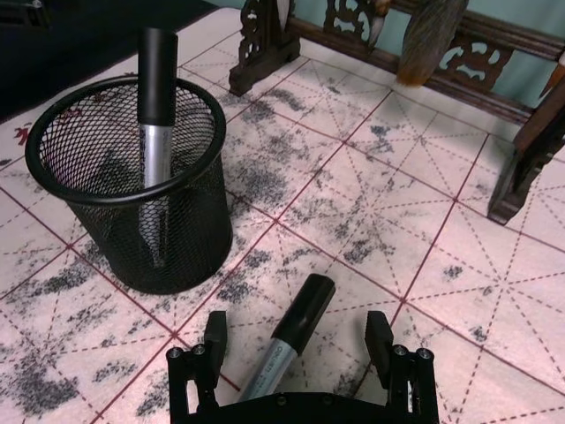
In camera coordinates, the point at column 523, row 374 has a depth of 193 millimeters.
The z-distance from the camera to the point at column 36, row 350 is 194 millimeters.
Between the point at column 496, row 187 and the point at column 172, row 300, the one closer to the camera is the point at column 172, row 300.
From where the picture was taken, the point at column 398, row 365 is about 132 millimeters away.
